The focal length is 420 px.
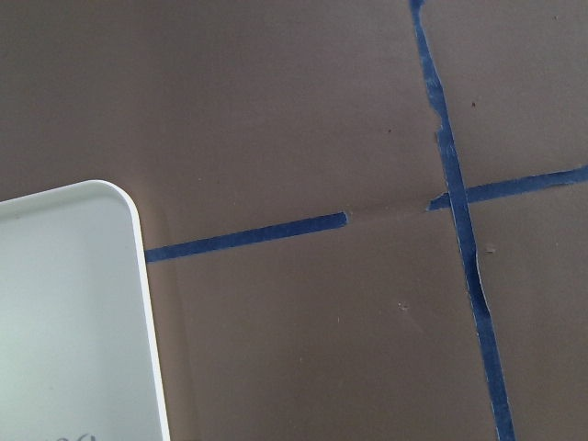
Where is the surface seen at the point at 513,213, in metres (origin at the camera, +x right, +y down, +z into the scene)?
(0.137, -0.003, 0.267)

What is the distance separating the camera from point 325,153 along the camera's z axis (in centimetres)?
29.4

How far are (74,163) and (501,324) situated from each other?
327mm

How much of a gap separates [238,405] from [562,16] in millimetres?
334

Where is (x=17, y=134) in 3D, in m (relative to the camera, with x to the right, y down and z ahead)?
(-0.226, -0.069, 0.345)

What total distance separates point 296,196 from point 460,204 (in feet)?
0.355

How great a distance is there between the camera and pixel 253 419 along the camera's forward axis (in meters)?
0.290

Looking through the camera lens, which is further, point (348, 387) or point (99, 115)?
point (99, 115)

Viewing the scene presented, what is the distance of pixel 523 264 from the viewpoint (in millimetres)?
264

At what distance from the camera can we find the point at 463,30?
0.925ft

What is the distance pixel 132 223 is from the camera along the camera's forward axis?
31.3 centimetres

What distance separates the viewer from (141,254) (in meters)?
0.311

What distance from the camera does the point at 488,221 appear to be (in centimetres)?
27.0

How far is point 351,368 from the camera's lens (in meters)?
0.280

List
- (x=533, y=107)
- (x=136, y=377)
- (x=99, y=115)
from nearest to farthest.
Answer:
(x=533, y=107) < (x=136, y=377) < (x=99, y=115)

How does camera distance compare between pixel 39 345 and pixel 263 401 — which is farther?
pixel 39 345

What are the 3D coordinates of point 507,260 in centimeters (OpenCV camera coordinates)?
(13.3, 2.6, 26.6)

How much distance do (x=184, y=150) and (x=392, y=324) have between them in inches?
7.59

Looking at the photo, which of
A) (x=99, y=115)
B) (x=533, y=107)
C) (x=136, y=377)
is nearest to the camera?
(x=533, y=107)

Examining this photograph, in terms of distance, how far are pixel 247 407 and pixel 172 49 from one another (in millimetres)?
268

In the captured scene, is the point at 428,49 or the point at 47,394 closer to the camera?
the point at 428,49

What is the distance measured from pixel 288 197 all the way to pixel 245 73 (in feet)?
0.319

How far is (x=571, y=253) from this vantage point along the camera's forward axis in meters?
0.259
